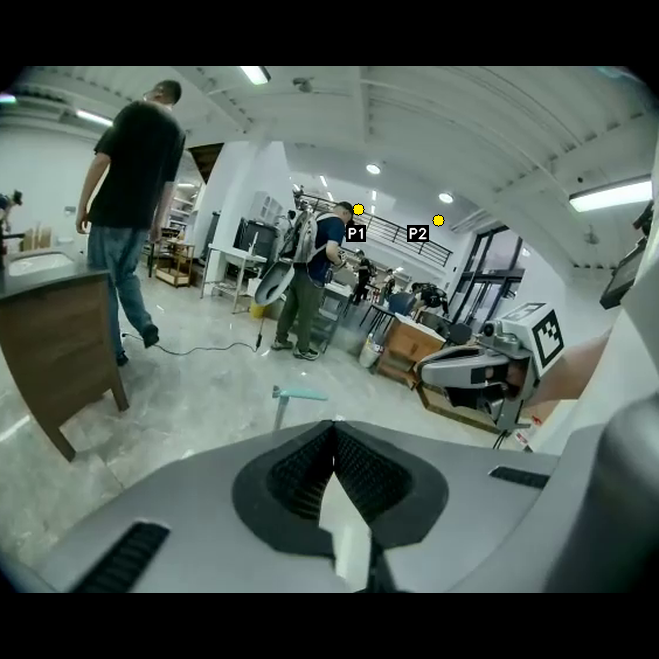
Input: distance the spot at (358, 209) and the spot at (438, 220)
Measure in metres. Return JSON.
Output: {"estimate_m": 3.3}
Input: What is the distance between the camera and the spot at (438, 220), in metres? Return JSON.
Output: {"estimate_m": 5.8}
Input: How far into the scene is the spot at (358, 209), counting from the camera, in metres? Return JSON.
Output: {"estimate_m": 6.4}
